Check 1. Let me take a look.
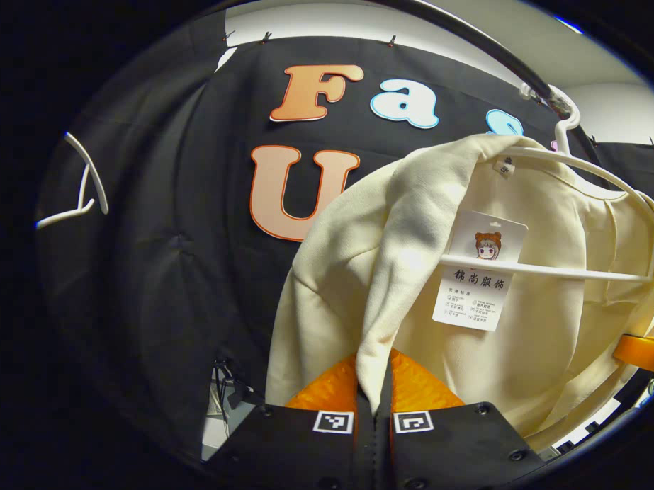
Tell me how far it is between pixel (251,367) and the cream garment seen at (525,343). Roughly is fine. about 107 centimeters
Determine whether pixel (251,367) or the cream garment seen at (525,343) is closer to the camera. the cream garment seen at (525,343)
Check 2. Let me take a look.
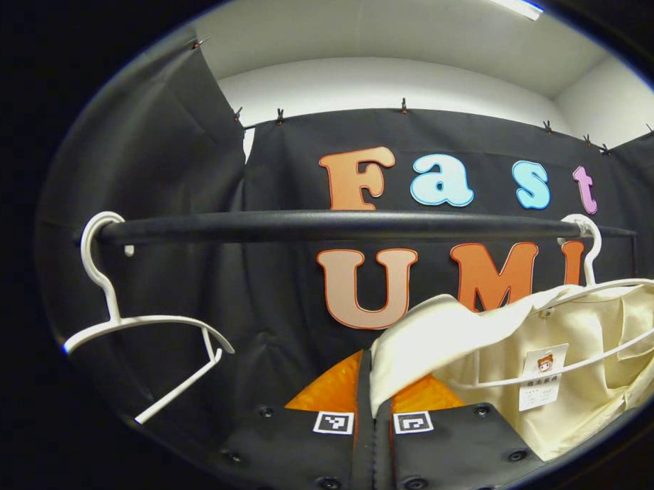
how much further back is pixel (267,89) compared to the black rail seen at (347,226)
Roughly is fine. about 103 centimeters
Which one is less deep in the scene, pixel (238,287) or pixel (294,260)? pixel (238,287)
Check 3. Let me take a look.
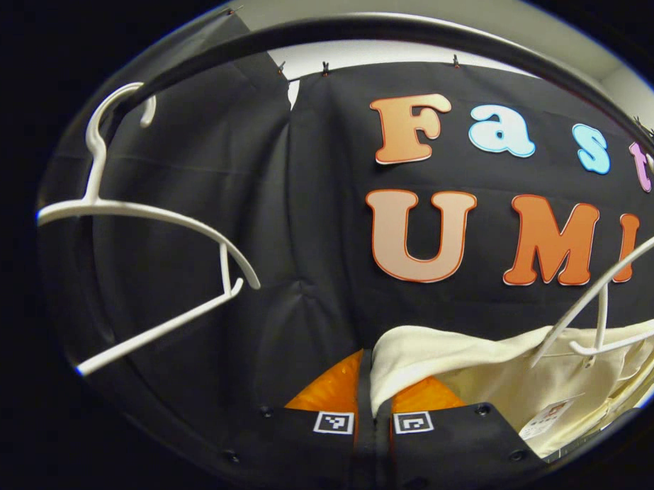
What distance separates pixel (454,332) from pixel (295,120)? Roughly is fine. about 117 centimeters
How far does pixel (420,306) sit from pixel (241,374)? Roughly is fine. about 66 centimeters
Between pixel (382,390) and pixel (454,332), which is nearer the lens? pixel (382,390)
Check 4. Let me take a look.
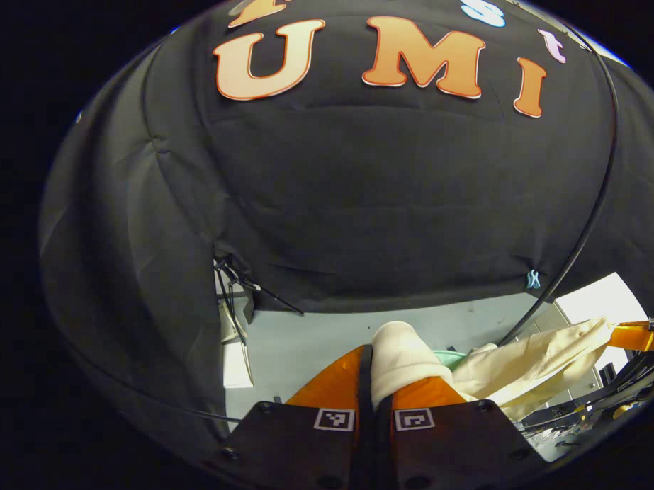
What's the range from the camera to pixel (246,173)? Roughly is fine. about 71 centimeters
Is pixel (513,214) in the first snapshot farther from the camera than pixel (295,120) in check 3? no
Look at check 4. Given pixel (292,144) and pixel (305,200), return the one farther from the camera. pixel (305,200)
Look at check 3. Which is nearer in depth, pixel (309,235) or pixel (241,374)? pixel (241,374)
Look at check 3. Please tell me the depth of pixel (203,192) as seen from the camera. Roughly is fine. about 48 centimeters
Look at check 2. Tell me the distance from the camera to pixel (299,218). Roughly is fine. about 13 centimeters
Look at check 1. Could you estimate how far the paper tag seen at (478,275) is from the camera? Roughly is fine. about 12 centimeters
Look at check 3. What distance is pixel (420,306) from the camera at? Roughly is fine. about 70 centimeters
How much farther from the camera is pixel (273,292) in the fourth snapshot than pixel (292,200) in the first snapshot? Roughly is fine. 43 centimeters
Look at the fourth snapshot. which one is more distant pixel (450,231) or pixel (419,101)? pixel (450,231)
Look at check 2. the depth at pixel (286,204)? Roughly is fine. about 94 centimeters
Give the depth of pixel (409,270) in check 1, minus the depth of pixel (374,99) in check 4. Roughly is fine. -41 centimeters
